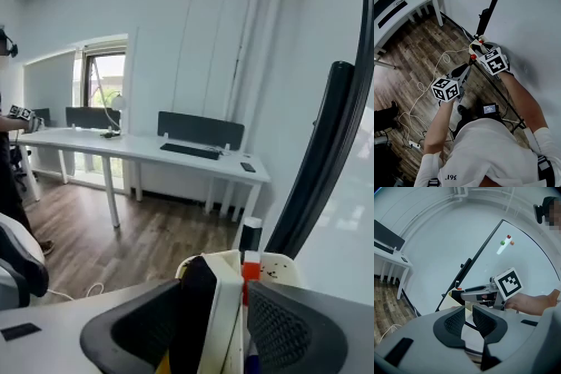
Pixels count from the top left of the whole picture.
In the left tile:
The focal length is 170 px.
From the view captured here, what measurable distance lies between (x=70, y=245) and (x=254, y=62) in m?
2.209

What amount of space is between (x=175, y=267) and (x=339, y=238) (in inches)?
50.33

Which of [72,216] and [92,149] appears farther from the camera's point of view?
[72,216]

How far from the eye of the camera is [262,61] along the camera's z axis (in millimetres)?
1187

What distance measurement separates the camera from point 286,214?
13.9cm

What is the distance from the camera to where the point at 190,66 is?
140.0 centimetres

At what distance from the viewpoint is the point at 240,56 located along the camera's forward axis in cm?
122.7

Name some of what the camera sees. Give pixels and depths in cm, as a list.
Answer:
- cream plastic whiteboard box (278,268): 13.4 cm

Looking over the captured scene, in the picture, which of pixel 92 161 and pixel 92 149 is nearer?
pixel 92 149

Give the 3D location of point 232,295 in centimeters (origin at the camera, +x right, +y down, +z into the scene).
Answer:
(2.4, 6.3, 8.4)

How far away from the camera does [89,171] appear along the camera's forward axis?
2.406 metres

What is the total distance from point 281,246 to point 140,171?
1.894 meters

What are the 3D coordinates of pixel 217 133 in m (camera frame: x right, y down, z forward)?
(0.264, -0.488, 1.464)

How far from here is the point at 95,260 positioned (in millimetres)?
1187

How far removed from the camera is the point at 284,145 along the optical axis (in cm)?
107.4

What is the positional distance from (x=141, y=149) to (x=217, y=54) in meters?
1.078

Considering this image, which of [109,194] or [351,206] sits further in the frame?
[109,194]

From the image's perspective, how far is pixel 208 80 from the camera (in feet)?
4.624
